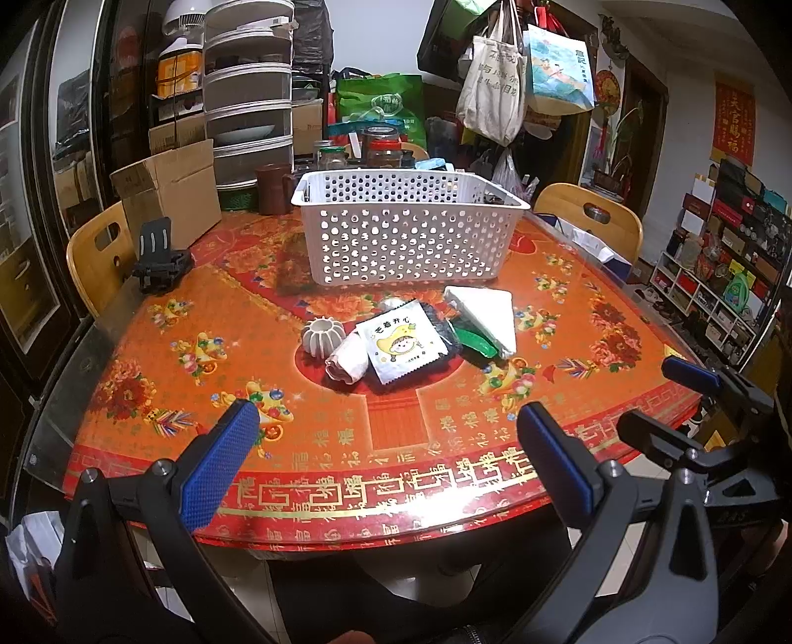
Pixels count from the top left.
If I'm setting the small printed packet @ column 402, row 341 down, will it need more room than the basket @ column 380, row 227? no
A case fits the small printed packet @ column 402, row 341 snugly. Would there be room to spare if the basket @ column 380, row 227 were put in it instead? no
